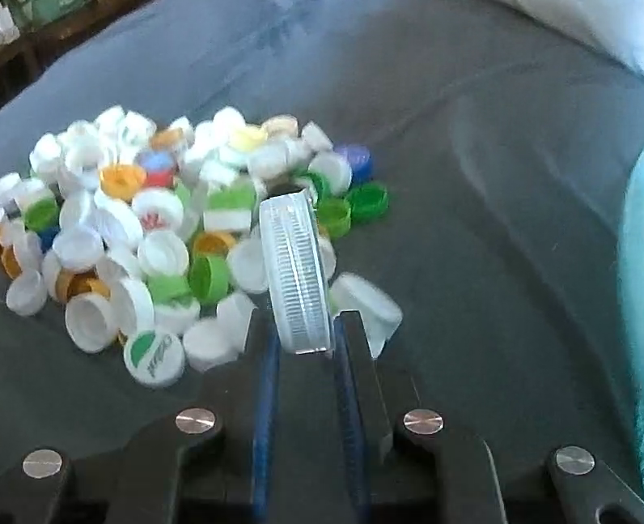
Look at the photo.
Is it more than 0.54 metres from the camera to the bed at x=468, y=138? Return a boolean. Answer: false
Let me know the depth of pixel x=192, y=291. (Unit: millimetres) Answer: approx. 274 millimetres
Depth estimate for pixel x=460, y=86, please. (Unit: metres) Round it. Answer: approx. 0.45 metres
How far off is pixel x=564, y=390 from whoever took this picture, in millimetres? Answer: approx. 226 millimetres
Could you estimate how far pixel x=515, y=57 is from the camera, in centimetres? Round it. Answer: approx. 49 centimetres
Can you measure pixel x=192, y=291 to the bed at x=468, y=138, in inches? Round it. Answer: approx. 10 inches
